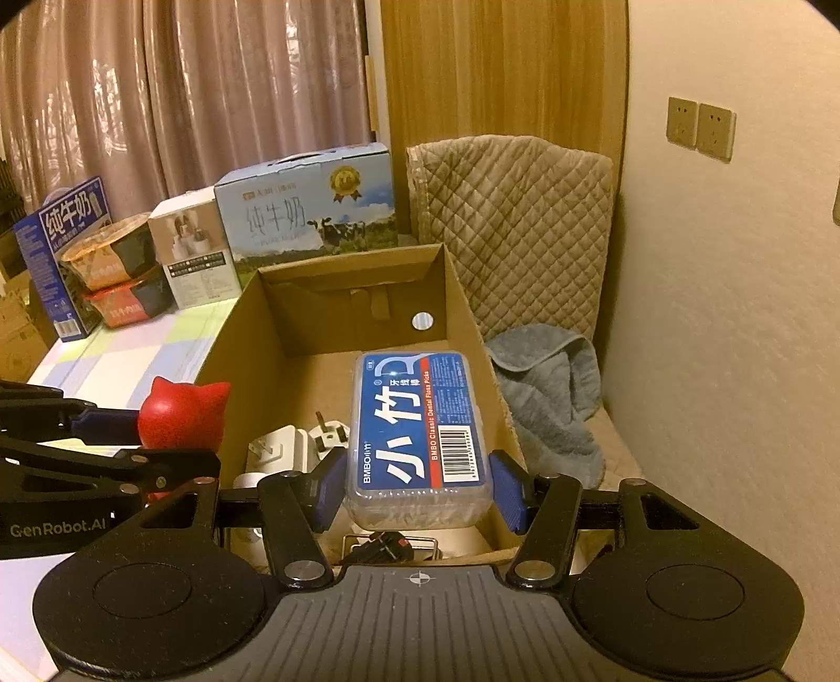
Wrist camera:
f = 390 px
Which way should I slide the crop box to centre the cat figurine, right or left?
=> left
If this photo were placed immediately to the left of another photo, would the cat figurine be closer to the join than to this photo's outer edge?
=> no
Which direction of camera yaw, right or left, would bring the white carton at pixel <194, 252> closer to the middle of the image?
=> left
